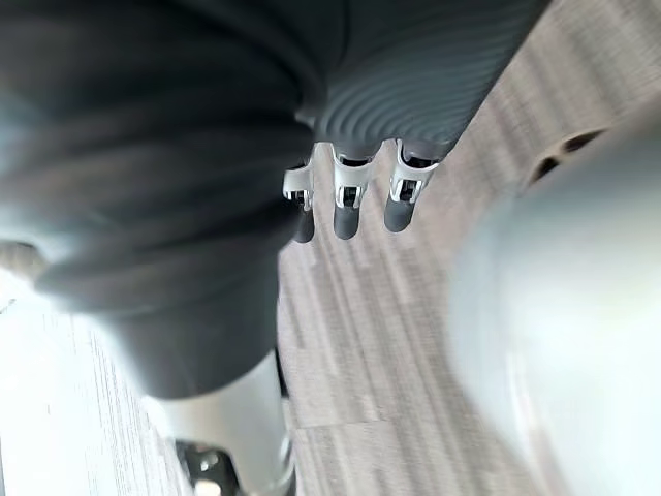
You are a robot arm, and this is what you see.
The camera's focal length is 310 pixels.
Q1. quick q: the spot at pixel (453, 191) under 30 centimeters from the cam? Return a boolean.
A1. False

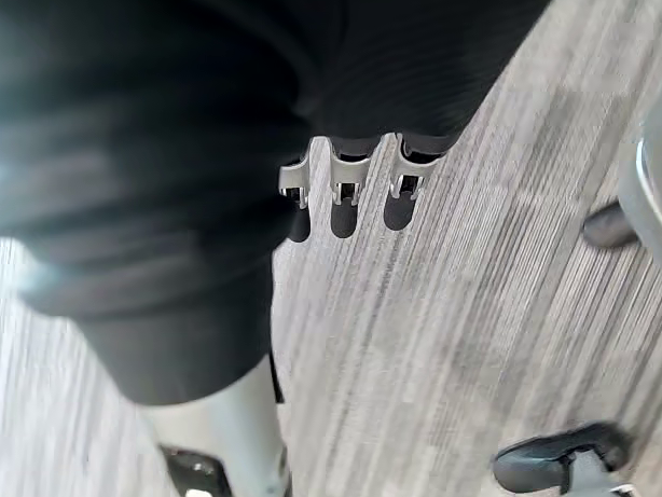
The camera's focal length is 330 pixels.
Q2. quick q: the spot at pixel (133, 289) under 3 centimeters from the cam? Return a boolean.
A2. False

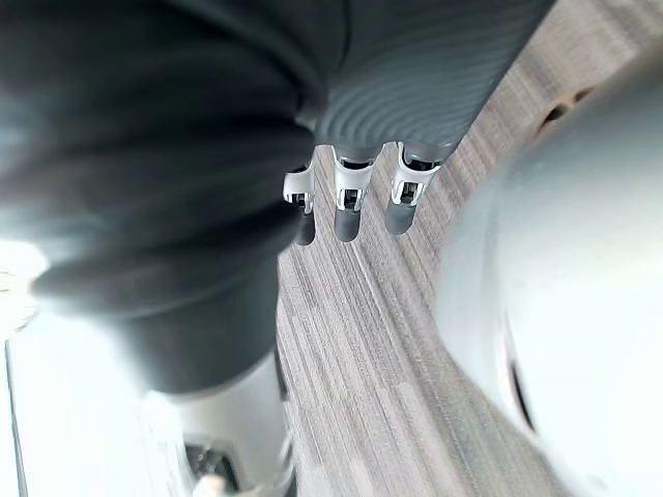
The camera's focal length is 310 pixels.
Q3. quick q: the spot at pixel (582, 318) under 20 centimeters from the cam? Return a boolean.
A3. True

